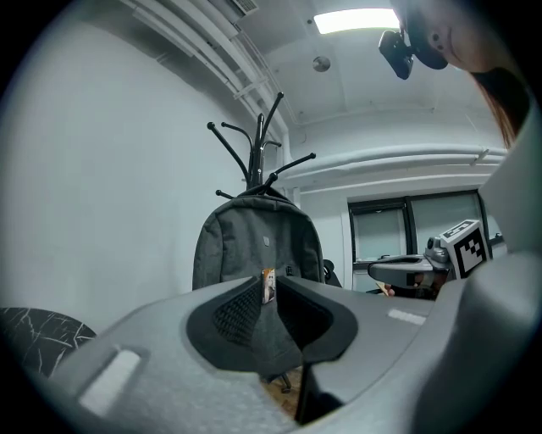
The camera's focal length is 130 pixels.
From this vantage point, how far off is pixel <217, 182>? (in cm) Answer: Looks like 112.3 cm.
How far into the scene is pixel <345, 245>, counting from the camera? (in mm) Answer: That's 1397 mm.
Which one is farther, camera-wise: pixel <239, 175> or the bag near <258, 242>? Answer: Pixel <239, 175>, I'd say.
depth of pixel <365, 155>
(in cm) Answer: Around 100.6 cm.
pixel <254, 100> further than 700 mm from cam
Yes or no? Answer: yes
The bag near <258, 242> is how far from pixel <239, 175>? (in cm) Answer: ~129.2 cm
